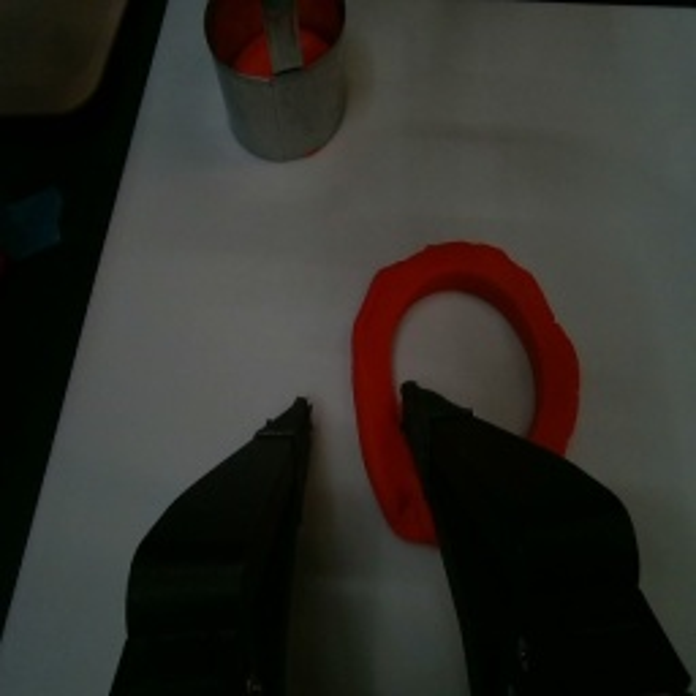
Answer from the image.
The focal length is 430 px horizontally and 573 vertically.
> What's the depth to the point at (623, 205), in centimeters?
roughly 16.8 cm
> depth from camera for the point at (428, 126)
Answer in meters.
roughly 0.181 m
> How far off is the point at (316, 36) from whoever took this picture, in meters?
roughly 0.177 m
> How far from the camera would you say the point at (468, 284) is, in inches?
roughly 6.0 in
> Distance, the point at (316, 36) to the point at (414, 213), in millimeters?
roughly 70 mm
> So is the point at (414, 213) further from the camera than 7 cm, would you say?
yes
